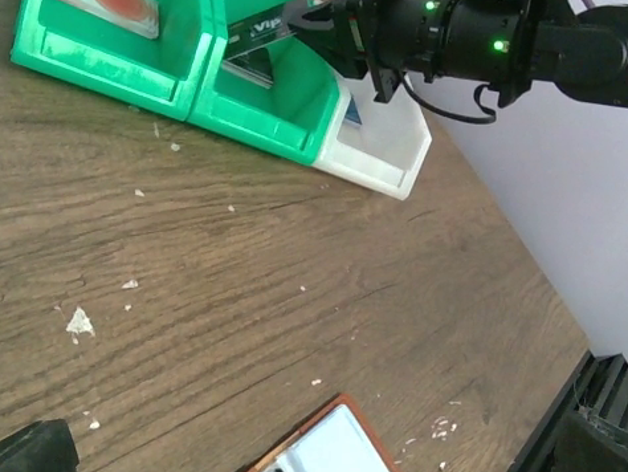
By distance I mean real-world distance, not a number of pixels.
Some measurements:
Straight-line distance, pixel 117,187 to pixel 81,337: 11.6 centimetres.
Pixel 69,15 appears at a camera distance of 42.1 centimetres.
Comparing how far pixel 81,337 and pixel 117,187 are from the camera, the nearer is pixel 81,337.
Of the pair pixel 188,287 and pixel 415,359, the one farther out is pixel 415,359.
